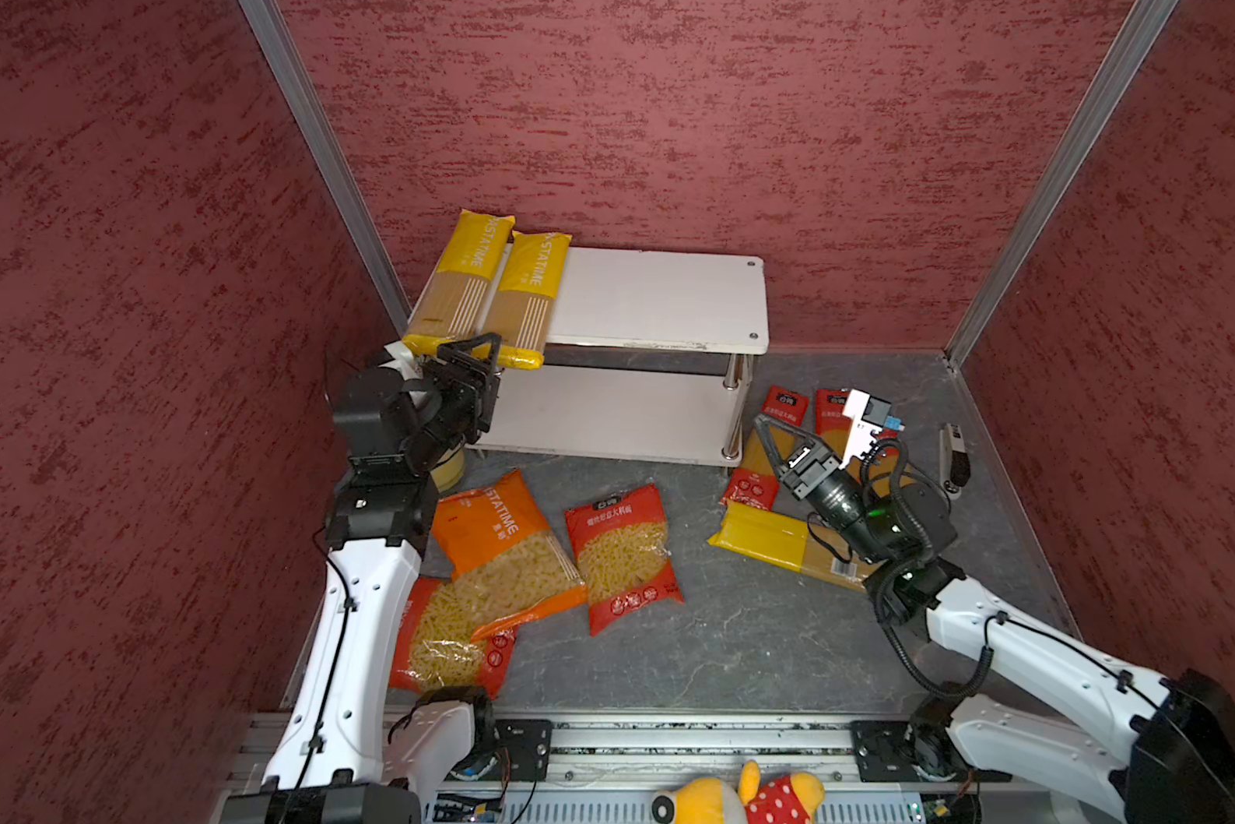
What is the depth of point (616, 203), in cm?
98.7
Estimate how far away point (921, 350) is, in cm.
125.5
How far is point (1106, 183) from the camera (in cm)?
86.0
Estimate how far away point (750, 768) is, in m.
0.692
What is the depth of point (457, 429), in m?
0.614
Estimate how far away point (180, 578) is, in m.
0.659
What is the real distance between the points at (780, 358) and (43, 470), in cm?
109.6
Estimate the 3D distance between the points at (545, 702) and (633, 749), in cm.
13.8
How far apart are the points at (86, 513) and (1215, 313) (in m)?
1.266
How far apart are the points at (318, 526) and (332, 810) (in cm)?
65.8
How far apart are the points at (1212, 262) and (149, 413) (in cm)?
125.5
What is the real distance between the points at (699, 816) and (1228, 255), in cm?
91.3
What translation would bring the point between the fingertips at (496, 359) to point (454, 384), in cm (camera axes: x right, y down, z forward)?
-1.6, 3.5, -10.0
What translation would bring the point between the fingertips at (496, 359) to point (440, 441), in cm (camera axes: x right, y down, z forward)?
-2.4, 9.5, -11.8
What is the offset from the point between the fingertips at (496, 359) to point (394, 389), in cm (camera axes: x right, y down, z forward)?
-3.5, 4.3, -19.5
